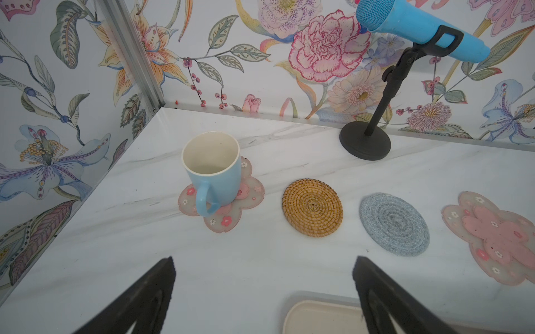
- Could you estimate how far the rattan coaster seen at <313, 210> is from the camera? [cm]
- 33.0 cm
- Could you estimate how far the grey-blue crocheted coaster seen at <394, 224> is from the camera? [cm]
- 31.9 cm
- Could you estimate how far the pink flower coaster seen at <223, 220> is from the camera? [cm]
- 31.8 cm
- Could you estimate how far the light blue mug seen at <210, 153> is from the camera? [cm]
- 31.7 cm
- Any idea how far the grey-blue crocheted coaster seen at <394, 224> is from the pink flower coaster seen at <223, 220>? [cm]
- 29.0 cm
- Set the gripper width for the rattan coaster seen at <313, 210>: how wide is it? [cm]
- 10.5 cm
